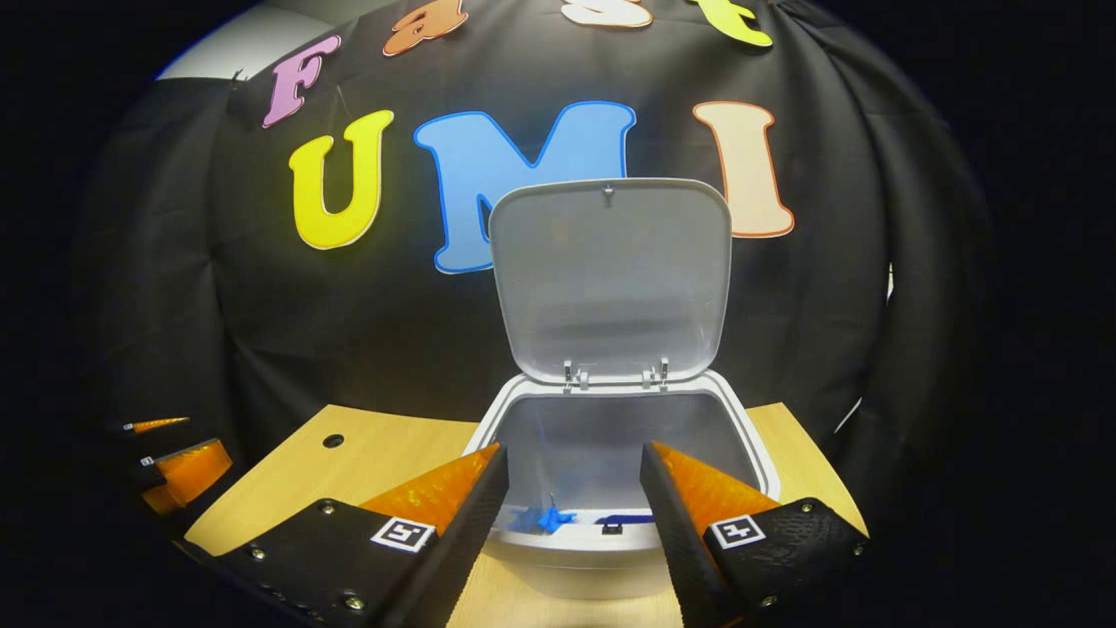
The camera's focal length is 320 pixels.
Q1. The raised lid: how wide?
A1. 199 millimetres

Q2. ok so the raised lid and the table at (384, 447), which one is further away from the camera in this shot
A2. The table

